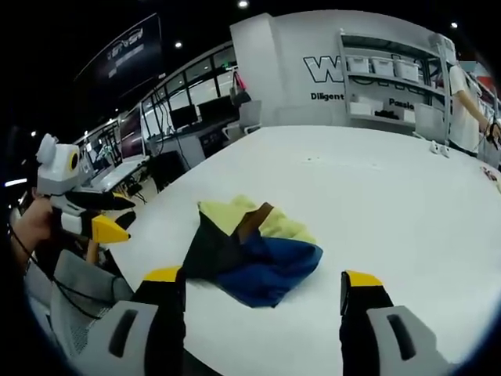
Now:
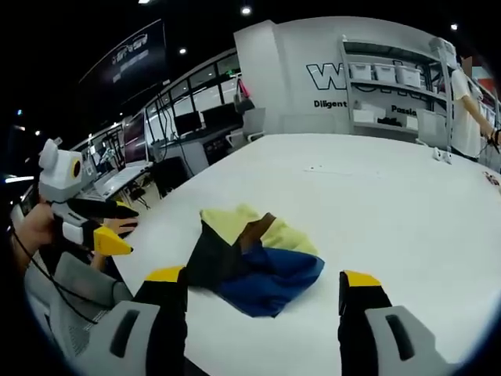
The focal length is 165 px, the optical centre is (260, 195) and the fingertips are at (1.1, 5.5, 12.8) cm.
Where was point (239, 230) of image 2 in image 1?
[237, 221]
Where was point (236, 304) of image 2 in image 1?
[235, 294]
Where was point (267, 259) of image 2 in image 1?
[265, 249]
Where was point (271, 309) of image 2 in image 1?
[270, 299]
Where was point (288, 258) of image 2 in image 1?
[287, 248]
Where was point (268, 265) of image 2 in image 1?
[267, 255]
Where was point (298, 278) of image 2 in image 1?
[296, 267]
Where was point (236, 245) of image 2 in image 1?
[234, 235]
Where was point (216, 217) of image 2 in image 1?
[214, 208]
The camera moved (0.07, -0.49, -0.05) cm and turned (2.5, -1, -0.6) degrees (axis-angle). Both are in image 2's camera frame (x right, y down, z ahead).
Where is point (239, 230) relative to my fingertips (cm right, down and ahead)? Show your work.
Same point in image 1: (237, 221)
Lens distortion: small
Corrected for the turn = (237, 221) rotated by (-2.5, 1, 0.6) degrees = (239, 228)
Shift in y = 228 - 230 = -2 px, too small to triangulate
Depth ≈ 27.9 cm
Right of the camera = (x - centre x) * depth / focal length = (239 - 260) * 27.9 / 165 = -3.6 cm
Down from the camera = (y - centre y) * depth / focal length = (230 - 195) * 27.9 / 165 = 5.9 cm
Offset = (right, down, depth) - fingertips = (-3.6, 5.9, 27.9) - (1.1, 5.5, 12.8) = (-4.7, 0.4, 15.1) cm
Between the fingers? no
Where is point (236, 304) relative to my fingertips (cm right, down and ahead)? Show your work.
Same point in image 1: (235, 294)
Lens distortion: too large to triangulate
Depth ≈ 19.5 cm
Right of the camera ≈ -3.4 cm
Down from the camera ≈ 15.3 cm
Offset = (right, down, depth) - fingertips = (-3.4, 15.3, 19.5) - (1.1, 5.5, 12.8) = (-4.5, 9.8, 6.7) cm
Between the fingers? no
